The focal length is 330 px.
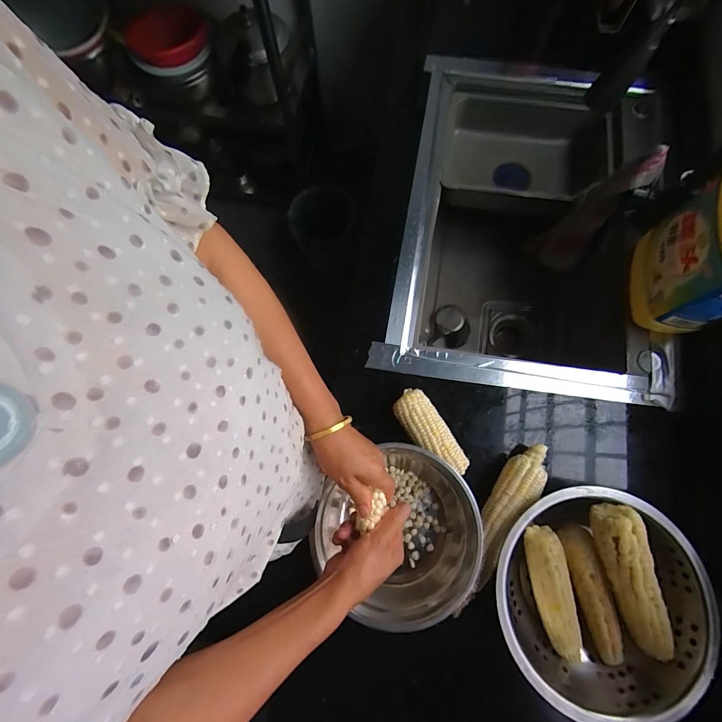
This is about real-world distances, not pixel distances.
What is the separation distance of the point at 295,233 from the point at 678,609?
1436mm

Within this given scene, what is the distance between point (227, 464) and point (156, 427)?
4.7cm

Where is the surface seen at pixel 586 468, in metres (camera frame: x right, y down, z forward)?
(0.354, 0.169, 0.518)

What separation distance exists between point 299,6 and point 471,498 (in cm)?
168.9

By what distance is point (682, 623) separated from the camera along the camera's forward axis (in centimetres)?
43.4

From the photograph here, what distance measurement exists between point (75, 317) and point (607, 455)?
0.661 m

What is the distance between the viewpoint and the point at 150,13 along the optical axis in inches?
44.36

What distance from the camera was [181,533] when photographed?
157 mm

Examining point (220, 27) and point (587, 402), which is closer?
point (587, 402)

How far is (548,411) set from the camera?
546mm

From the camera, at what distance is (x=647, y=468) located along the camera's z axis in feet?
1.684

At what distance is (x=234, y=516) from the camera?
0.191m

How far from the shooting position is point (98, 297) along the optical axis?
14.3 centimetres

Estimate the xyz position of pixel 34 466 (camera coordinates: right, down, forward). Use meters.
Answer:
(-0.114, 0.037, 0.115)

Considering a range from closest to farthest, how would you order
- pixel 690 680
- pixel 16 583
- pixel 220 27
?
pixel 16 583
pixel 690 680
pixel 220 27

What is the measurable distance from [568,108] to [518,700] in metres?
1.287

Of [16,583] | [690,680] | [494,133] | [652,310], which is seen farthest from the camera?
[494,133]

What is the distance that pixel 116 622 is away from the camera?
131 millimetres

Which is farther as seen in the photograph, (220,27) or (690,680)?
(220,27)

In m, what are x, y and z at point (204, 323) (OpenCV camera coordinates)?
(-0.088, -0.021, 0.185)

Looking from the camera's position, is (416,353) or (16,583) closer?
(16,583)

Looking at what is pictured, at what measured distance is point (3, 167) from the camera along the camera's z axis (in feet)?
0.416

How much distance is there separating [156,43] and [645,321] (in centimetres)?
174.7
